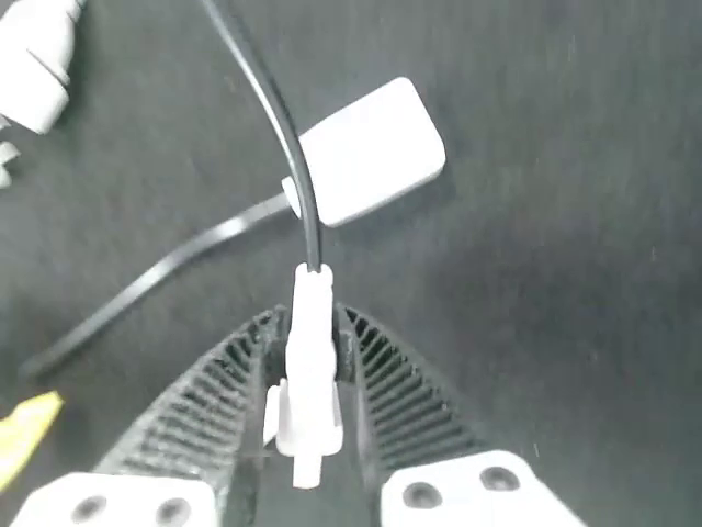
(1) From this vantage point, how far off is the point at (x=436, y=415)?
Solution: Approximately 9.1 cm.
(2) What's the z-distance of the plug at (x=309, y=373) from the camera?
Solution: Maybe 11.5 cm.
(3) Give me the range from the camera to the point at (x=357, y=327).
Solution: It's about 12.2 cm away.
